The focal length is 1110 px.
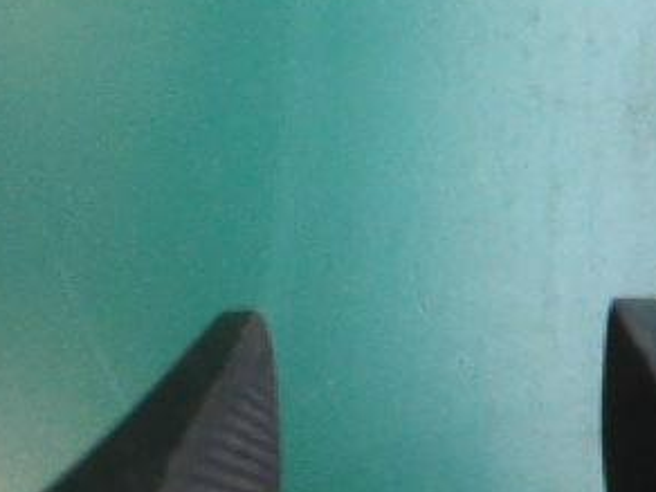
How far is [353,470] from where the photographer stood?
0.892 feet

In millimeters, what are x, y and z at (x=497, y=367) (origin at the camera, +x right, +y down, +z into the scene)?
(41, 29, 274)

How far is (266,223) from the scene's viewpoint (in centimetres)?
28.5

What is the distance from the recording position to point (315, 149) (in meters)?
0.288

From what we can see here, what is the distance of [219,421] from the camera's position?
97mm

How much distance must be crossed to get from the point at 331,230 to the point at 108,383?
0.210ft

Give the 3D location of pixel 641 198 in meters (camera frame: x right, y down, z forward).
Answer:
(0.080, -0.012, 0.280)

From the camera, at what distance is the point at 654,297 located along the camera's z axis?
0.902ft

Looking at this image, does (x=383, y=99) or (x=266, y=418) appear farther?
(x=383, y=99)

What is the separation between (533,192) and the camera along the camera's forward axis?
0.927ft

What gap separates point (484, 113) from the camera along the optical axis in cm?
28.7

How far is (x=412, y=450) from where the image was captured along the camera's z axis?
10.70 inches

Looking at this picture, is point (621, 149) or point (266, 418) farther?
point (621, 149)

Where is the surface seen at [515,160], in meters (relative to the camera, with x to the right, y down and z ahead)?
(0.048, -0.022, 0.284)

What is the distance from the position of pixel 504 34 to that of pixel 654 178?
2.17 inches

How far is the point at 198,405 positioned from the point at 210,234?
188 mm

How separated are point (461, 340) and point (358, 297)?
0.028 metres

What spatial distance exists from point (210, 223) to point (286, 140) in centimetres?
2.9

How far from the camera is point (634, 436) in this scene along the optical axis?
0.344 ft

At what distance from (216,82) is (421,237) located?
2.68 inches
